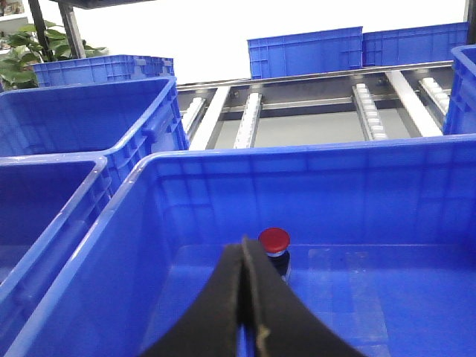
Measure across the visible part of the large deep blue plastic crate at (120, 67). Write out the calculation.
Physical span: about 63.7 cm
Edges: (36, 75), (173, 63)
Apparent span = sqrt((173 - 36)^2 + (75 - 63)^2) = 138 px
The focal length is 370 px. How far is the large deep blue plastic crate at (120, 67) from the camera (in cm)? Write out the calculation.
Distance = focal length * physical span / apparent span = 370 * 63.7 / 138 = 170.8 cm
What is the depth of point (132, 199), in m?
0.430
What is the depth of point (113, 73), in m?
1.574
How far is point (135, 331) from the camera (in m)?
0.419
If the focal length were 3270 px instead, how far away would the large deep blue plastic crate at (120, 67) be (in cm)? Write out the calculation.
Distance = focal length * physical span / apparent span = 3270 * 63.7 / 138 = 1509.4 cm
